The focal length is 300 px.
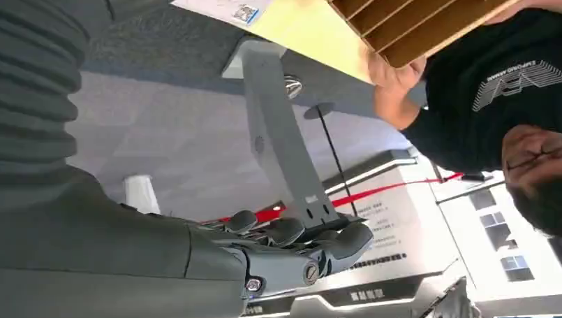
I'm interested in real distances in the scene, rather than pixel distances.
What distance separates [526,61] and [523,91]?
0.07 meters

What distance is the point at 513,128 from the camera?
783 millimetres

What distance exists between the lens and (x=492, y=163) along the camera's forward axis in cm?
84.0

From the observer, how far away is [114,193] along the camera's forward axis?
9.150ft

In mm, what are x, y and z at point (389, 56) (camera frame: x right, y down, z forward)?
(114, -107, 318)

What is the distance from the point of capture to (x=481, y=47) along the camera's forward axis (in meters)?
0.82

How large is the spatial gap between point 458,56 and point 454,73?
47 millimetres

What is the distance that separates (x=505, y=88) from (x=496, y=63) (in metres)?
0.07

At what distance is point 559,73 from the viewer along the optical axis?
0.73 metres

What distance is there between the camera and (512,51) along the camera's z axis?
0.78 m

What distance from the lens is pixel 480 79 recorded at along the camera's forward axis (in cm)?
82.1

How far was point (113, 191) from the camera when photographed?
2.74 m

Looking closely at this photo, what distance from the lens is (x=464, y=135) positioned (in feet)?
2.81

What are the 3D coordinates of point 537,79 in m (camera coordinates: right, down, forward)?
(0.641, -0.199, 0.756)

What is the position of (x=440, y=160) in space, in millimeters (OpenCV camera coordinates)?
(479, 4, 904)
